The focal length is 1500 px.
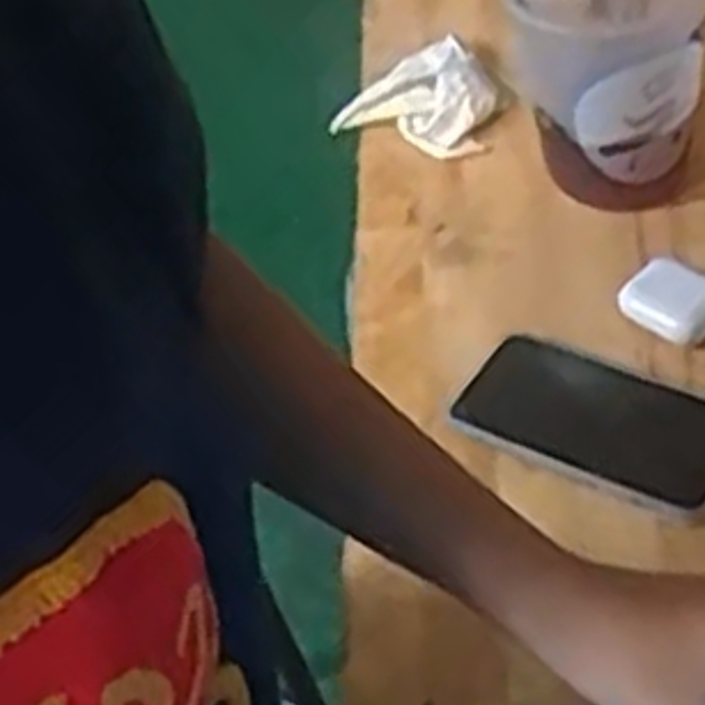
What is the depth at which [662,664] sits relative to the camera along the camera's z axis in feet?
1.69

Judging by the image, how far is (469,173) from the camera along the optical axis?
909mm

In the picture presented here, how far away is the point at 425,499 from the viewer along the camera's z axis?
0.52 meters

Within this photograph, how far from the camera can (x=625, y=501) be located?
0.70 m

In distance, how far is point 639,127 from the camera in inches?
31.75

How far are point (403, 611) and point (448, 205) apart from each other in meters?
0.29

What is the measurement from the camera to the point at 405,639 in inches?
26.81

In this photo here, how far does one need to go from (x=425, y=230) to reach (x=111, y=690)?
1.888 ft

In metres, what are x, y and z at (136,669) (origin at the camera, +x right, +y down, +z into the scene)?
(-0.046, 0.068, 0.322)

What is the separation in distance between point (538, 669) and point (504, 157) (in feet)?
1.17

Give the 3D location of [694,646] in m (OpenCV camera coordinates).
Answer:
(0.120, 0.103, 0.519)

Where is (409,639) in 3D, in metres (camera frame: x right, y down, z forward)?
(0.026, 0.131, 0.680)

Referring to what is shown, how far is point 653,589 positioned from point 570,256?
32.7 cm

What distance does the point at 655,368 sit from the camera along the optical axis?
77.2 cm

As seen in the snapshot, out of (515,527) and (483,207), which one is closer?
(515,527)

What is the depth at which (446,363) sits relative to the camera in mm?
822

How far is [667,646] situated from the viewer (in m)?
0.52

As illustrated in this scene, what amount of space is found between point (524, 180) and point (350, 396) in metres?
0.39

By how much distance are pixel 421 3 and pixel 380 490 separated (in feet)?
2.00
